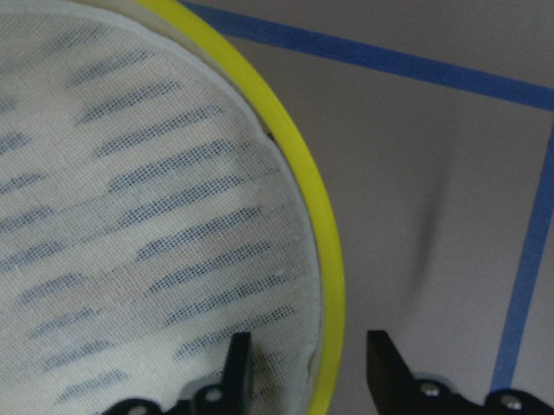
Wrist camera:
1. Check whether the distance from the camera to pixel x=207, y=207 is below 80 millimeters. Write 1 for yes and 0 for no.
0
2. Check whether the distance from the camera to pixel x=473, y=192 is below 320 millimeters. Write 1 for yes and 0 for no.
1
3. Check whether the distance from the camera to pixel x=19, y=50 is below 70 millimeters. Write 1 for yes and 0 for no.
0
4. Check whether the distance from the camera to pixel x=41, y=291 is below 100 millimeters. Write 1 for yes and 0 for no.
0
5. Check whether the distance from the camera to pixel x=136, y=137 is below 300 millimeters. Write 1 for yes and 0 for no.
1
